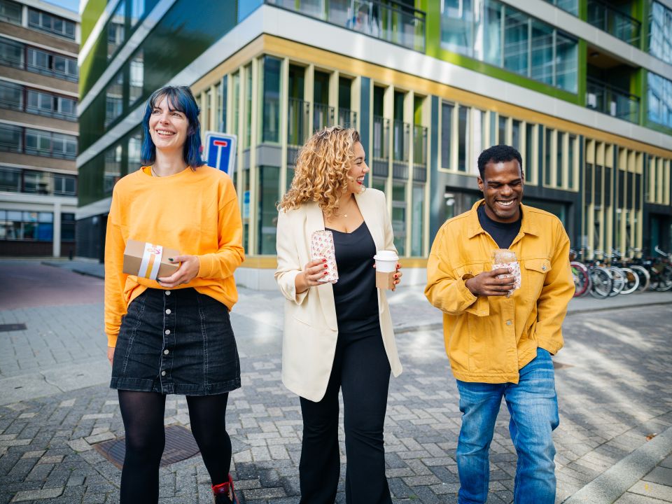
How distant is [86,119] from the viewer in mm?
35054

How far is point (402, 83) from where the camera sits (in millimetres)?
16727

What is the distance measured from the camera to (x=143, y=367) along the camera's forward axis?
2.20 m

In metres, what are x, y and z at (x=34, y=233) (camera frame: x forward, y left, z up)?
(41.71, 25.18, 1.55)

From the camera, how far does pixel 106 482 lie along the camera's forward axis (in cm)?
295

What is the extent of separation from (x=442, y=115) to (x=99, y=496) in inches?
673

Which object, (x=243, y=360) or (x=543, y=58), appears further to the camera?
(x=543, y=58)

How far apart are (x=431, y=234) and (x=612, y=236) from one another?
490 inches

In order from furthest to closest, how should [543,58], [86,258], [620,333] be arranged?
[86,258]
[543,58]
[620,333]

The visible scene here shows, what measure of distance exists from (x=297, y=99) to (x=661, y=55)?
23406 mm

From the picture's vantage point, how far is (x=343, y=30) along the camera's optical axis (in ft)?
49.6

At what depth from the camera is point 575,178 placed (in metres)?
22.5

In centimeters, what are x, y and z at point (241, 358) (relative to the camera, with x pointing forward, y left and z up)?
(620, 116, -131)

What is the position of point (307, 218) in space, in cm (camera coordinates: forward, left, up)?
(251, 14, 17)

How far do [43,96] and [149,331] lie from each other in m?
48.9

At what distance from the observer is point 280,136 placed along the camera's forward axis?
47.3 feet

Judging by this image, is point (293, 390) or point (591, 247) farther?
point (591, 247)

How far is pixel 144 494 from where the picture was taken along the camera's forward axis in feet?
7.02

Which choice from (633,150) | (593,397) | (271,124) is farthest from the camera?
(633,150)

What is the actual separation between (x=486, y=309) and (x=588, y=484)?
150 centimetres

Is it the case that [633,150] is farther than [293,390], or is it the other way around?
[633,150]

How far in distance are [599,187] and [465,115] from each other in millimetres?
9577

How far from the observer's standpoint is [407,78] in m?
16.8
